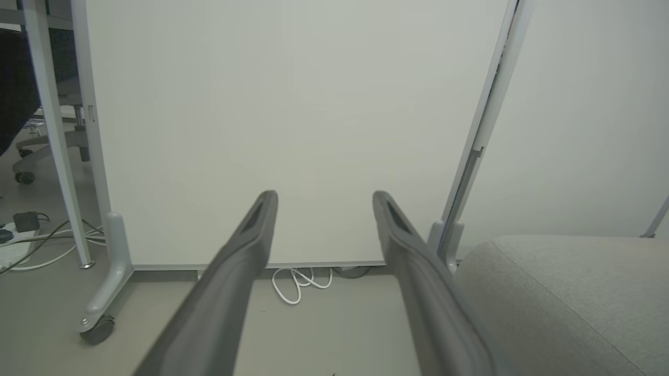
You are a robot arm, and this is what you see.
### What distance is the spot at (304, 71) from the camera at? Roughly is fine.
around 24 inches

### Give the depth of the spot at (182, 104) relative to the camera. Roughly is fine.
around 23 inches

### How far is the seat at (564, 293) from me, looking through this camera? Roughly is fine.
around 17 inches

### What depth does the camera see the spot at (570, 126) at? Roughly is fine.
around 32 inches

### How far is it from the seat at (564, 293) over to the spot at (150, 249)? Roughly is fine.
around 38 inches

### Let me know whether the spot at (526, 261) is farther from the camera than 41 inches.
no

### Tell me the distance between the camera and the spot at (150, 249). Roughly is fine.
around 28 inches

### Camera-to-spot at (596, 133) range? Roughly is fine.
around 33 inches

